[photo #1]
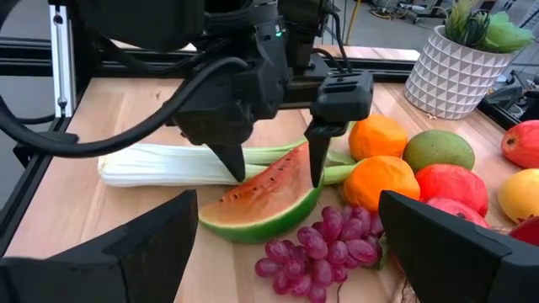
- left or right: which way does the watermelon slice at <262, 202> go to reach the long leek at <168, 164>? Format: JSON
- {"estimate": "left"}
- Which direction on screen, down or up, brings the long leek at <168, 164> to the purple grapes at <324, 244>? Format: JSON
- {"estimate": "down"}
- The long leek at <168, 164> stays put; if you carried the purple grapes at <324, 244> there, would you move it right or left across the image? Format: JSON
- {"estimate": "left"}
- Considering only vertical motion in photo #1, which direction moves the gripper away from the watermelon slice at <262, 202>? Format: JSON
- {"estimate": "up"}
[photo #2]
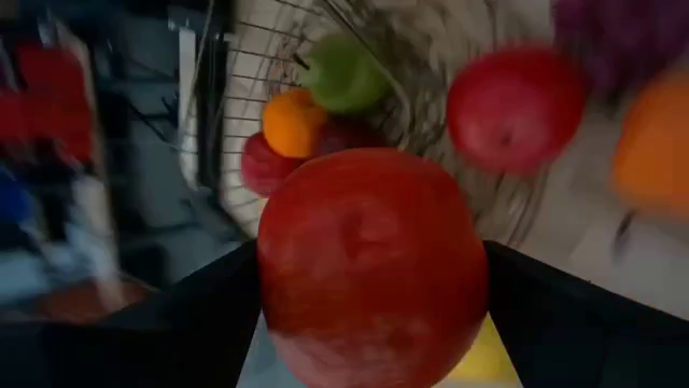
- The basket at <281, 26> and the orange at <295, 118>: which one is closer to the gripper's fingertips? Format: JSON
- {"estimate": "orange"}
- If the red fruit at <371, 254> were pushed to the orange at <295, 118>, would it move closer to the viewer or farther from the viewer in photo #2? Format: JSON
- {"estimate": "farther"}
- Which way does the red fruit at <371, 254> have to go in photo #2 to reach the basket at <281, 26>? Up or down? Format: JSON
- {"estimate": "up"}
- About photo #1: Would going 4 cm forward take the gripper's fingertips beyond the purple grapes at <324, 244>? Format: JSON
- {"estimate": false}
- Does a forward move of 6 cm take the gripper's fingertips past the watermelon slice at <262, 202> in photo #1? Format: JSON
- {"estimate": false}
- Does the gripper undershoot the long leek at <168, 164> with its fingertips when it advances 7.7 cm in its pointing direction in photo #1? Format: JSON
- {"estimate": true}
